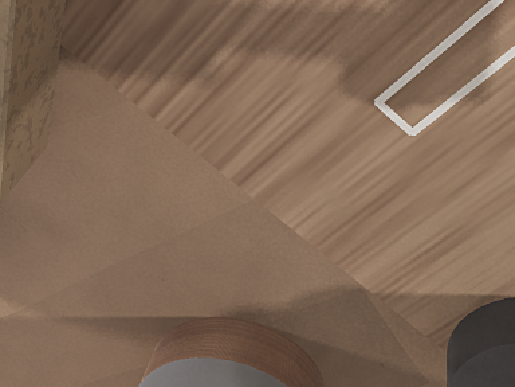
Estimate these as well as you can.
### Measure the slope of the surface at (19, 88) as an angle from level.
90°.

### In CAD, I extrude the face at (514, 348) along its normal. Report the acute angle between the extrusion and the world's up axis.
89°.

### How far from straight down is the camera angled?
39°.

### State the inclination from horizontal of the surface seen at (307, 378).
90°.

